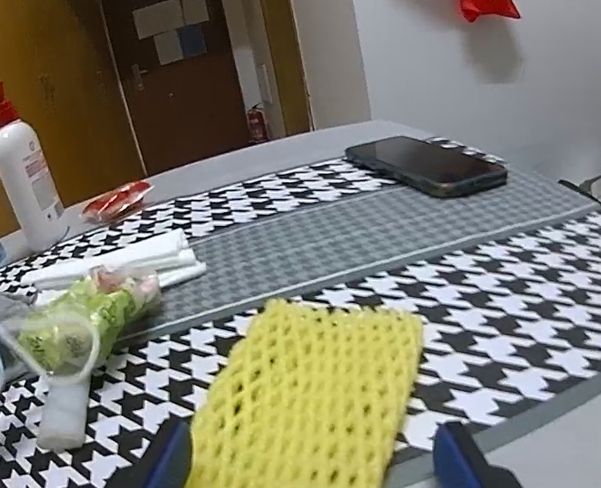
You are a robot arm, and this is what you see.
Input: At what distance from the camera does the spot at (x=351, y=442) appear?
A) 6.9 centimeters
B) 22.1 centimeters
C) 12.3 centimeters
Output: C
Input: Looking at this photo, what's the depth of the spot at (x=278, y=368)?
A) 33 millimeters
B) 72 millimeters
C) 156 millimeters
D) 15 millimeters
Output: C
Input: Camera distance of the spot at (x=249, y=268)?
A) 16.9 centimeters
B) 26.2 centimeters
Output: B
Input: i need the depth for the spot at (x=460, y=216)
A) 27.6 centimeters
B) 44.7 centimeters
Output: A
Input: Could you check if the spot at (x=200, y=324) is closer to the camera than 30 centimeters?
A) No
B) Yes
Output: B
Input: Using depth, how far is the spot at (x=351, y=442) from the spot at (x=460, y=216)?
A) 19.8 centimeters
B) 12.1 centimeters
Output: A
